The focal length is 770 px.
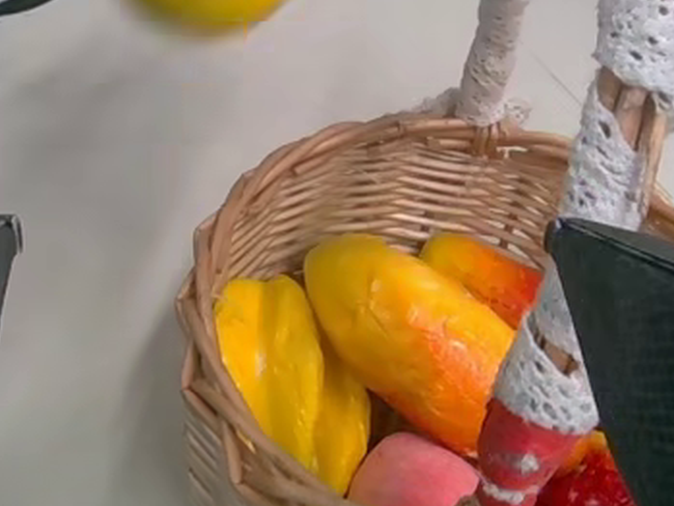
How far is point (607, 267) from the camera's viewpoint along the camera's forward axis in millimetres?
94

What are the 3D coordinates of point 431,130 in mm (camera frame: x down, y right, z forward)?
(-51, 38, 319)

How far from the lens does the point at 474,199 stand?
0.342 meters

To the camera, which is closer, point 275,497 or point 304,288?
point 275,497

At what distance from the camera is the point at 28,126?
0.440 m

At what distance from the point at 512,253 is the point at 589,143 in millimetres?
208

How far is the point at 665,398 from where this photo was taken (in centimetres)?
8.2

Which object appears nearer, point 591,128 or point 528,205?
point 591,128

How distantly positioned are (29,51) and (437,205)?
1.039 feet

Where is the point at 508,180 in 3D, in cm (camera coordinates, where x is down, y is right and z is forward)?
(-3.1, 7.2, 33.3)

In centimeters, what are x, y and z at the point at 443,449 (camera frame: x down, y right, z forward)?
(6.6, 3.5, 27.6)

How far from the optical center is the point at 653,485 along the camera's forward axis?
0.085 metres

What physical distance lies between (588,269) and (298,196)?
218mm

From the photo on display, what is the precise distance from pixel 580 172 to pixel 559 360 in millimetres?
35

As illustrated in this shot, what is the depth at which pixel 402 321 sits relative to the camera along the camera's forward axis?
0.888ft

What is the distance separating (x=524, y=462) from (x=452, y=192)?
0.199 meters

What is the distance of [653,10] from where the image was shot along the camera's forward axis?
0.141 meters

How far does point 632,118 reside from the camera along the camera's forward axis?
14.3 cm

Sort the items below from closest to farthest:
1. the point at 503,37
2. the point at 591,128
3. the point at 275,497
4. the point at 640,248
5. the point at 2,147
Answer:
the point at 640,248 → the point at 591,128 → the point at 275,497 → the point at 503,37 → the point at 2,147

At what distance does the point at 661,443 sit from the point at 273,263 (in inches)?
9.48

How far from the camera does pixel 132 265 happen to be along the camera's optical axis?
0.374 m

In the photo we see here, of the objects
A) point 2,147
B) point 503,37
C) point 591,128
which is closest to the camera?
point 591,128

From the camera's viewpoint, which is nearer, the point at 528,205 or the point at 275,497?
the point at 275,497
